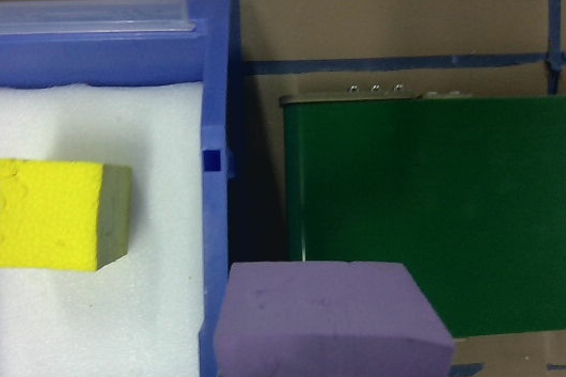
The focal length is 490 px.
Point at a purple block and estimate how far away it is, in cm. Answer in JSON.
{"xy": [332, 346], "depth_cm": 12.7}
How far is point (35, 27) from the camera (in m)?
0.30
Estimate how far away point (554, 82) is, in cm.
37.8
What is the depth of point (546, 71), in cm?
37.7
